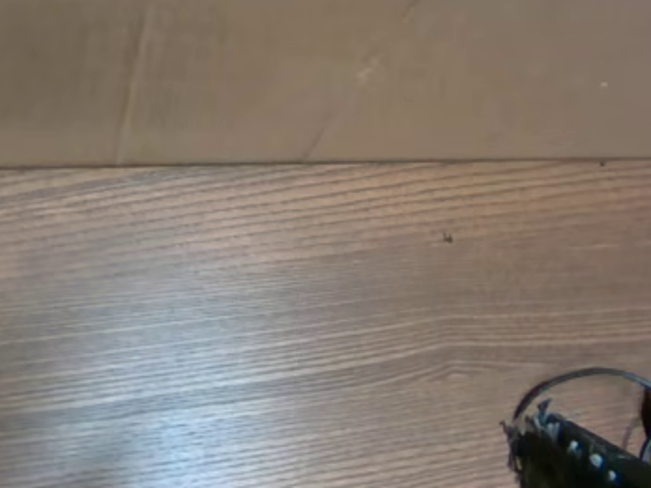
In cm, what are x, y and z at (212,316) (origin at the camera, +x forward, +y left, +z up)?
(41.1, 7.8, -5.0)

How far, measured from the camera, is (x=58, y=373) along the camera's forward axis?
36.2cm

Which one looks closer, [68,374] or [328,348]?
[68,374]

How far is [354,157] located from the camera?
1.618 ft

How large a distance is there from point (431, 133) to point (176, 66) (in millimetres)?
220

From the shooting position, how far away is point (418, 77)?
40.1 cm

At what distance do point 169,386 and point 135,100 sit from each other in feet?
0.598

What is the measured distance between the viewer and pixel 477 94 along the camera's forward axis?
0.439 m

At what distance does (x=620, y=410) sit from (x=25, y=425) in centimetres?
43.8

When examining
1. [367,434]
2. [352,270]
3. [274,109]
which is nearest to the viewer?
[274,109]

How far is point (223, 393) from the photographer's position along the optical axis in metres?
0.397

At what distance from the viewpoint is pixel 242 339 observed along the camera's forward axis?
41.4 cm

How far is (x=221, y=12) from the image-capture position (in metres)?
0.301

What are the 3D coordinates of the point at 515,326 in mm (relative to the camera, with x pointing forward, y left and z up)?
(503, -145, -64)

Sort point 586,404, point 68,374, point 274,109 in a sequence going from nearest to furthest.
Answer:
point 68,374 < point 274,109 < point 586,404

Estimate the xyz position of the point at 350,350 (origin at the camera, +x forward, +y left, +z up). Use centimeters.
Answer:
(44.2, -1.6, -7.6)

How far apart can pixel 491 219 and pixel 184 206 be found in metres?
0.258

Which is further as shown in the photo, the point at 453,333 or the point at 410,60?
the point at 453,333

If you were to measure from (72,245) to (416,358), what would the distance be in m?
0.258

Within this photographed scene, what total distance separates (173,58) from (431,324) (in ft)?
0.895

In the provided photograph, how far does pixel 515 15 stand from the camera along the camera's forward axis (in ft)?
1.193

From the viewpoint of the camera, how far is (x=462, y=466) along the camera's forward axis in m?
0.446

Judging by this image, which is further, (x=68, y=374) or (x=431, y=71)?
(x=431, y=71)
